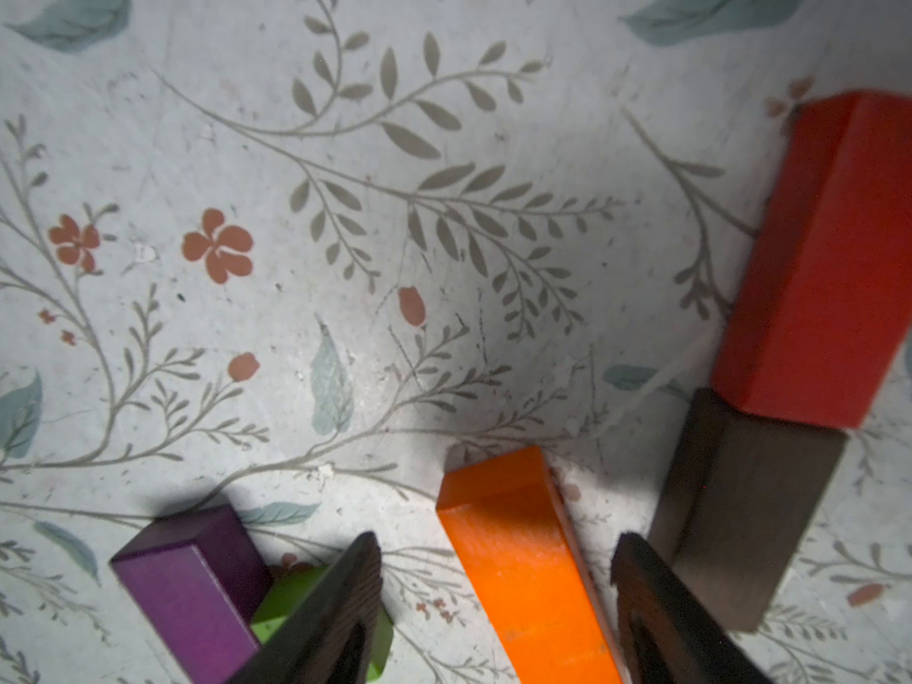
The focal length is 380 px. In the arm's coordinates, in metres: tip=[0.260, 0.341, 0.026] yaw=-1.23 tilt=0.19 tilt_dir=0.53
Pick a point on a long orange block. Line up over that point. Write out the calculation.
Long orange block: at (523, 568)
Where the gripper would land: (506, 542)
Offset right in the picture ~ 0.005 m
Offset up in the picture ~ -0.008 m
Picture right, in the arm's axes = (cos(yaw), sin(yaw)) = (cos(-1.23), sin(-1.23)) = (0.334, -0.942)
Picture up, in the arm's axes = (-sin(yaw), cos(yaw)) = (0.942, 0.334)
Move = offset right * picture right + offset up * picture up = 0.005 * (0.334, -0.942) + (-0.008) * (0.942, 0.334) = (-0.006, -0.007) m
Goal = tip + move = (0.260, 0.341) + (-0.006, -0.007) = (0.254, 0.334) m
Distance to move = sqrt((-0.006)**2 + (-0.007)**2) = 0.009 m
Lined up before moving (within 0.02 m)? 0.009 < 0.02, so yes
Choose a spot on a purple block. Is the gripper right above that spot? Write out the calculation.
Purple block: at (190, 585)
Where the gripper would land: (506, 542)
Offset right in the picture ~ -0.088 m
Offset up in the picture ~ -0.018 m
Picture right, in the arm's axes = (cos(yaw), sin(yaw)) = (cos(-1.23), sin(-1.23)) = (0.334, -0.942)
Picture up, in the arm's axes = (-sin(yaw), cos(yaw)) = (0.942, 0.334)
Move = offset right * picture right + offset up * picture up = -0.088 * (0.334, -0.942) + (-0.018) * (0.942, 0.334) = (-0.046, 0.077) m
Goal = tip + move = (0.260, 0.341) + (-0.046, 0.077) = (0.214, 0.418) m
Distance to move = sqrt((-0.046)**2 + 0.077**2) = 0.090 m
Lined up (within 0.02 m)? 0.090 >= 0.02, so no
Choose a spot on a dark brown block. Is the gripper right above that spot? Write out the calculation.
Dark brown block: at (742, 508)
Where the gripper would land: (506, 542)
Offset right in the picture ~ 0.057 m
Offset up in the picture ~ 0.013 m
Picture right, in the arm's axes = (cos(yaw), sin(yaw)) = (cos(-1.23), sin(-1.23)) = (0.334, -0.942)
Picture up, in the arm's axes = (-sin(yaw), cos(yaw)) = (0.942, 0.334)
Move = offset right * picture right + offset up * picture up = 0.057 * (0.334, -0.942) + 0.013 * (0.942, 0.334) = (0.031, -0.049) m
Goal = tip + move = (0.260, 0.341) + (0.031, -0.049) = (0.291, 0.292) m
Distance to move = sqrt(0.031**2 + (-0.049)**2) = 0.058 m
Lined up (within 0.02 m)? 0.058 >= 0.02, so no
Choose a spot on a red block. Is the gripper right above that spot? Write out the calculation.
Red block: at (848, 260)
Where the gripper would land: (506, 542)
Offset right in the picture ~ 0.067 m
Offset up in the picture ~ 0.069 m
Picture right, in the arm's axes = (cos(yaw), sin(yaw)) = (cos(-1.23), sin(-1.23)) = (0.334, -0.942)
Picture up, in the arm's axes = (-sin(yaw), cos(yaw)) = (0.942, 0.334)
Move = offset right * picture right + offset up * picture up = 0.067 * (0.334, -0.942) + 0.069 * (0.942, 0.334) = (0.087, -0.040) m
Goal = tip + move = (0.260, 0.341) + (0.087, -0.040) = (0.347, 0.301) m
Distance to move = sqrt(0.087**2 + (-0.040)**2) = 0.096 m
Lined up (within 0.02 m)? 0.096 >= 0.02, so no
